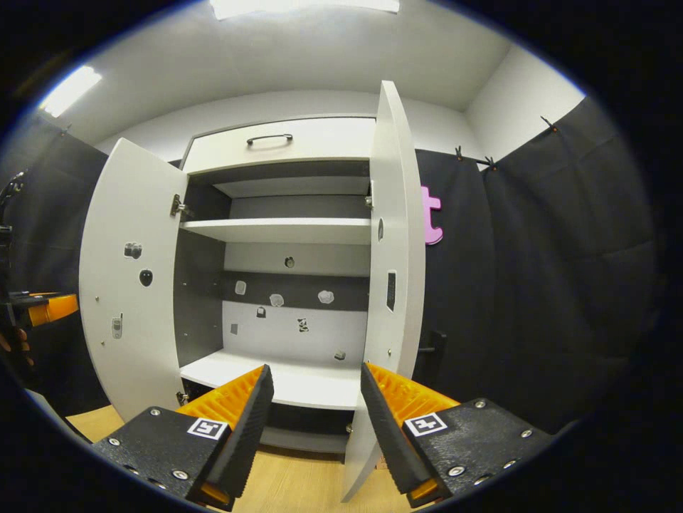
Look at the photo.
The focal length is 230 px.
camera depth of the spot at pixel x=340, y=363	66 centimeters
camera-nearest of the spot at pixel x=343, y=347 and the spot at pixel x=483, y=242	the spot at pixel x=343, y=347
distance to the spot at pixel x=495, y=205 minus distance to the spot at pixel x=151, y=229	55 centimeters
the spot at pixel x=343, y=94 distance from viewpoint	156 centimeters
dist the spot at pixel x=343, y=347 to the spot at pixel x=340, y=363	7 centimeters
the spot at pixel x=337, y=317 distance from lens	67 centimeters
